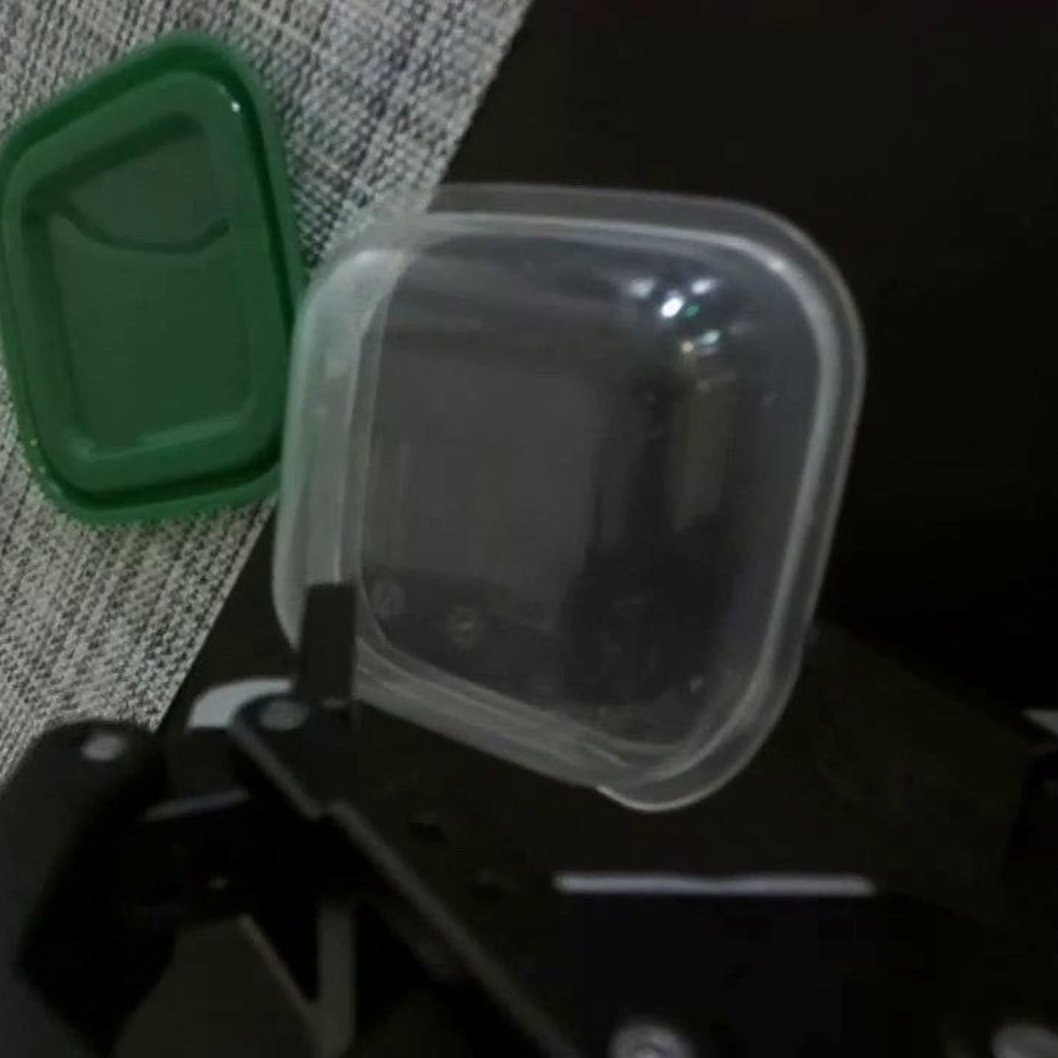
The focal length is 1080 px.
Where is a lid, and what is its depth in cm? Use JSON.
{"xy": [150, 294], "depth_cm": 22.5}
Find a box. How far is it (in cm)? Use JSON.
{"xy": [519, 454], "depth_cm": 15.7}
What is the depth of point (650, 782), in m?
0.153
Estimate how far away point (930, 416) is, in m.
0.145
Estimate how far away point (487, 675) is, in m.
0.165
